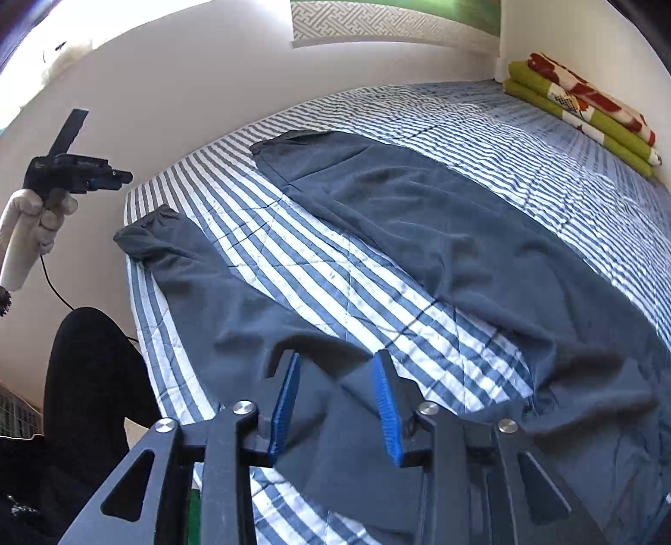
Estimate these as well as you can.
Prompt: Roughly how far is the surface at (418, 194) from the surface at (247, 309) in the actual scene?
A) 110mm B) 237mm
Response: B) 237mm

Prompt: Roughly how far is the surface at (170, 474) from the surface at (369, 106) in the actual scene?
A) 1550mm B) 755mm C) 3185mm
Response: B) 755mm

Prompt: Roughly how far is the surface at (301, 434) from the surface at (187, 245) in the actual scene?
A) 258mm B) 120mm
Response: A) 258mm

Prompt: Now determine: the surface at (187, 245) or the surface at (369, 106), which is farther from the camera?
A) the surface at (187, 245) B) the surface at (369, 106)
Response: B) the surface at (369, 106)

Prompt: Let me know whether the surface at (247, 309) is farther from the camera than 100mm.
A) Yes B) No
Response: A) Yes

Prompt: depth of the surface at (344, 216)
A) 298mm B) 172mm
Response: A) 298mm

Prompt: Looking at this photo, what's the depth of the surface at (418, 194)?
A) 550mm B) 171mm C) 307mm
Response: C) 307mm

Prompt: Does the surface at (170, 474) lie farther from the camera than the surface at (301, 434)?
A) No B) Yes
Response: A) No

